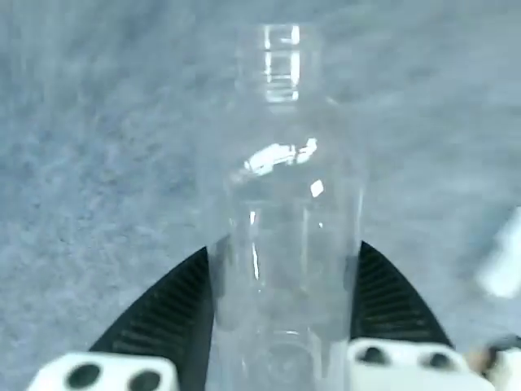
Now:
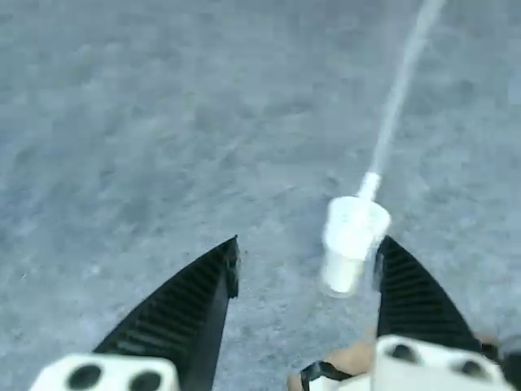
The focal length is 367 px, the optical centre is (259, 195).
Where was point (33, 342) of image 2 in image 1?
hidden
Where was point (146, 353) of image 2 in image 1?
on the gripper
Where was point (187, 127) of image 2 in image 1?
[421, 108]
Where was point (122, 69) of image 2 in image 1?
[384, 35]
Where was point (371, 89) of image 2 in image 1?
out of view
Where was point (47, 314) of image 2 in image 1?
hidden
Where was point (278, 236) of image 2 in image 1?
[457, 234]
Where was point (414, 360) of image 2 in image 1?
on the gripper
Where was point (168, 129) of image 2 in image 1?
[400, 106]
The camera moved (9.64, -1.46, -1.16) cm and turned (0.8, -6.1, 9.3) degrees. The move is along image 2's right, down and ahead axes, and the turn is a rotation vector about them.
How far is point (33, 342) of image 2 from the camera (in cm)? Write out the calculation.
In image 1: hidden, so can't triangulate
Depth ≈ 19.7 cm
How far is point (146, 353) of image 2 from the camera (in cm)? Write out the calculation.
In image 1: it moves with the camera, so can't triangulate
Depth ≈ 8.2 cm
